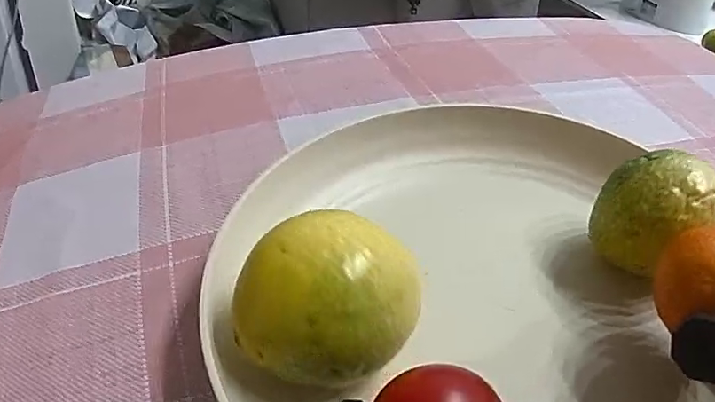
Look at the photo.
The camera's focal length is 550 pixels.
(1) Does sliding the cream plate located at (490, 191) across to the yellow-green fruit located at (327, 291) bring it closer to the camera or take it farther from the camera? Return JSON.
Solution: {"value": "closer"}
(2) If the robot picked up the cream plate located at (490, 191) and set it down at the orange located at (707, 271), would the object move farther from the camera or closer to the camera? Return JSON.
Solution: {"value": "closer"}
(3) At a 110 millimeters opening, is the yellow-green fruit located at (327, 291) narrow enough for the gripper fingers? Return JSON.
Solution: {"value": true}
(4) Is the orange located at (707, 271) down or up from the cream plate located at (490, 191) as it appears in the image? Return JSON.
Solution: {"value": "down"}
(5) If someone slid the cream plate located at (490, 191) over to the yellow-green fruit located at (327, 291), would it travel up or down in the frame? Return JSON.
Solution: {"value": "down"}
